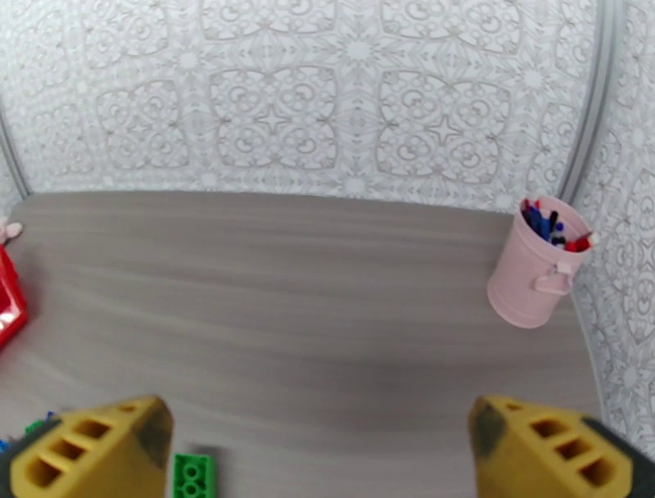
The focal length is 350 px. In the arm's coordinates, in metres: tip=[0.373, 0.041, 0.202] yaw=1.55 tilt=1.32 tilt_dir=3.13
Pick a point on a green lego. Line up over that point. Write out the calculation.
Green lego: pixel (193, 477)
Where the gripper would land: (339, 495)
Offset right in the image ≈ -0.112 m
Offset up in the image ≈ 0.004 m
Image right, in the arm's axes = (cos(yaw), sin(yaw)) = (cos(1.55), sin(1.55)) = (0.021, 1.000)
Image up, in the arm's axes = (-sin(yaw), cos(yaw)) = (-1.000, 0.021)
Move = offset right × image right + offset up × image up = -0.112 × (0.021, 1.000) + 0.004 × (-1.000, 0.021) = (-0.006, -0.112) m
Goal = tip + move = (0.373, 0.041) + (-0.006, -0.112) = (0.367, -0.071) m
Distance to move = √((-0.006)² + (-0.112)²) = 0.112 m
Lined up before moving (within 0.02 m)? 0.112 ≥ 0.02, so no
